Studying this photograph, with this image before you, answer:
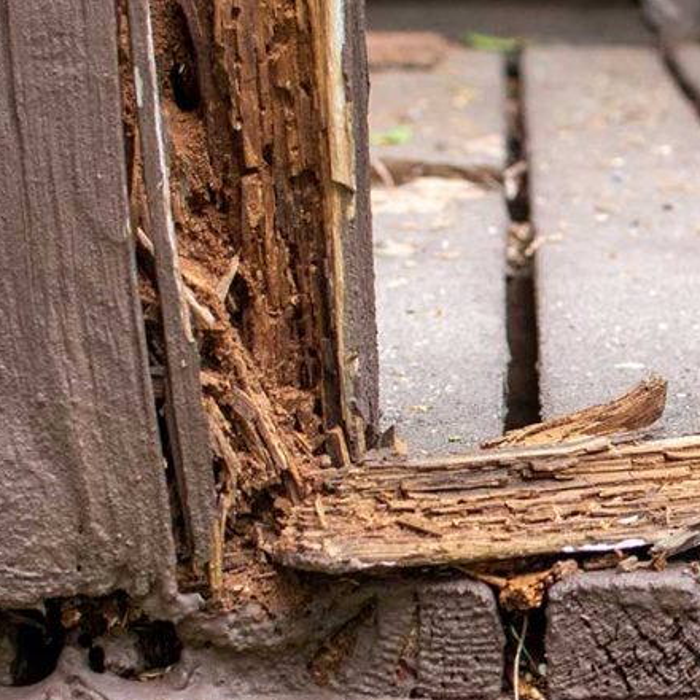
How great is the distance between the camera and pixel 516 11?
200 inches

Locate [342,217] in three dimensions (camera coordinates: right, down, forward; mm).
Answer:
(-5, -90, 1490)

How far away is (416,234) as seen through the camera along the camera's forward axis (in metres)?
2.64

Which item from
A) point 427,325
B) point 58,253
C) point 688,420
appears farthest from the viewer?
point 427,325

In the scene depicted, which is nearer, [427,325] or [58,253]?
[58,253]

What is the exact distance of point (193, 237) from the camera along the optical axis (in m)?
1.46

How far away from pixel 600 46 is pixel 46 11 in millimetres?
3728

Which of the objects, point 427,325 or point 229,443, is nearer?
point 229,443

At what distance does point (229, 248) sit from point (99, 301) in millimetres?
142

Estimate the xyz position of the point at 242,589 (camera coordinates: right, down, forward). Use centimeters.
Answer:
(-7, 16, 143)

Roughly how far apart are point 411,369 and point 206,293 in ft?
1.76

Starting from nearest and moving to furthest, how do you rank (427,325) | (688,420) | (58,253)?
(58,253)
(688,420)
(427,325)

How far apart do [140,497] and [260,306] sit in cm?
17

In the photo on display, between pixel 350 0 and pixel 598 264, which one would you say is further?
pixel 598 264

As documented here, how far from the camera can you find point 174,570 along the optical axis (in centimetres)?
140

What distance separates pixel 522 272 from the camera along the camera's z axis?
2.58 meters

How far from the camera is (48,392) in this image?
1.37 meters

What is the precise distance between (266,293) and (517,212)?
151cm

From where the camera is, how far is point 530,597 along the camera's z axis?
1415 mm

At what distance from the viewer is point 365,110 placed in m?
1.59

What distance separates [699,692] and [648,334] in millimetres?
665

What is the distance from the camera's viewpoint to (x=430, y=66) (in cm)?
444

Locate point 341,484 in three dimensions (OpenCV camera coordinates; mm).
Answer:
(-6, 91, 1479)
